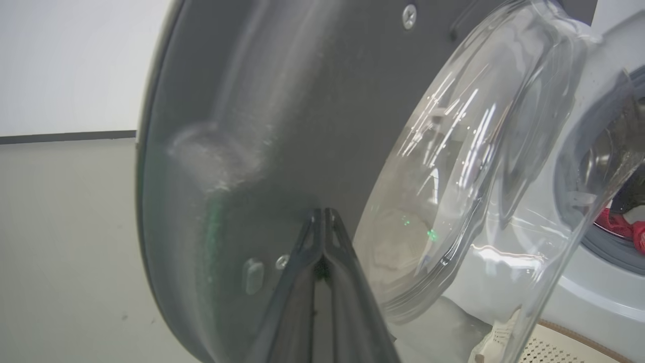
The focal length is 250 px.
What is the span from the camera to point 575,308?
17.38 inches
